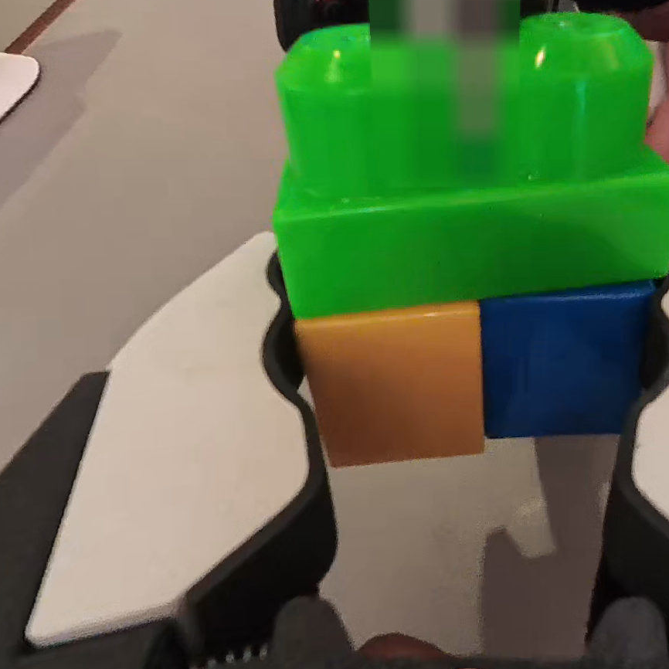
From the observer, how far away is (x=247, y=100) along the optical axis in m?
0.37

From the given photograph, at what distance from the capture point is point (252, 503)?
2.98 inches

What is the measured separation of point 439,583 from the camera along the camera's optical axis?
20.6cm

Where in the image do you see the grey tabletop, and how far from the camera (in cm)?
(98, 179), 38.2 cm

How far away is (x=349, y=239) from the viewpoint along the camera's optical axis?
0.09 metres

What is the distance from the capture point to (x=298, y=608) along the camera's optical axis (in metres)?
0.06

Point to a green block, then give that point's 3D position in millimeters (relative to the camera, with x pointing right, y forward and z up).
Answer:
[475,236], at (22, 92, 15)

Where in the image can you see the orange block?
(395, 380)

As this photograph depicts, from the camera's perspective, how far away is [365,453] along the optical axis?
124 millimetres

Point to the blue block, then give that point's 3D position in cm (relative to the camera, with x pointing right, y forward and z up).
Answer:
(563, 356), at (4.1, 10.5, -0.4)
